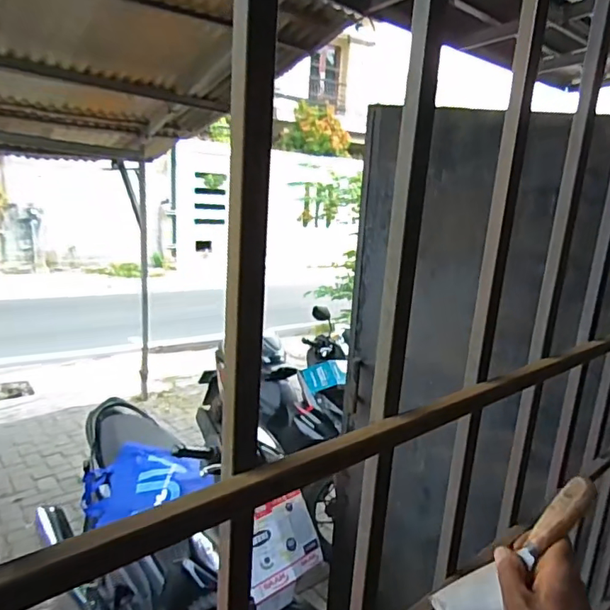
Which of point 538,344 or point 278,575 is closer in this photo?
point 538,344

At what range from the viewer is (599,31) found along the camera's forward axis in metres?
0.40

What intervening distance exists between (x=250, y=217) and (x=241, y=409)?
0.328ft

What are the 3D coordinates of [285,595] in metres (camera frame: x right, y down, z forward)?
(-0.040, 0.798, 1.405)

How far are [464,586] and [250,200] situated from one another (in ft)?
1.29

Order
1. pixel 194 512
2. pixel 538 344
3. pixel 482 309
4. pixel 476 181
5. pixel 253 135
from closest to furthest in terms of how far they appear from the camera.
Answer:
pixel 253 135 → pixel 194 512 → pixel 482 309 → pixel 538 344 → pixel 476 181

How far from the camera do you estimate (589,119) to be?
419 millimetres

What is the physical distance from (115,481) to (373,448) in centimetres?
189.4

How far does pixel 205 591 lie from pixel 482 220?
4.169 ft

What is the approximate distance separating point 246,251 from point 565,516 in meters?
0.36

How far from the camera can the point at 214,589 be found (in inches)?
56.22

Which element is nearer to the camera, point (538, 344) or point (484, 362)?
point (484, 362)

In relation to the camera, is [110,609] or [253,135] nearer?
[253,135]

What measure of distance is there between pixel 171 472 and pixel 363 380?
0.88 metres

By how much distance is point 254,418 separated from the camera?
274 millimetres

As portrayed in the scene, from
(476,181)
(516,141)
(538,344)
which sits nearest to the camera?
(516,141)

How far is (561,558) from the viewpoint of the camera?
0.37 m

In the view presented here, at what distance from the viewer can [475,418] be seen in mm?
425

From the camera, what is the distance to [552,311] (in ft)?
1.52

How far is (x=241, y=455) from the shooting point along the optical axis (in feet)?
0.90

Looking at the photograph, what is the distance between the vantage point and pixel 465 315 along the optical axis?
143.1 cm

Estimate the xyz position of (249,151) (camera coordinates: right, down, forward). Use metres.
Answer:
(-0.023, -0.070, 0.236)

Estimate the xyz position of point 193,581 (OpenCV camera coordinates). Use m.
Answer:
(-0.286, 0.755, 1.438)
